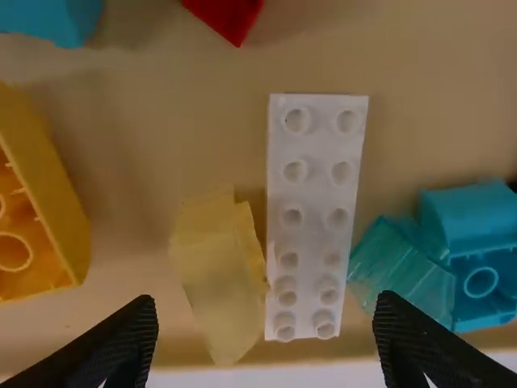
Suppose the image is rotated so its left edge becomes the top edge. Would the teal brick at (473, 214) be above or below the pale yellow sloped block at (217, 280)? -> below
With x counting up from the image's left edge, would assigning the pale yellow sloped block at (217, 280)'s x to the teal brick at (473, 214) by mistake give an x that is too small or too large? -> too small
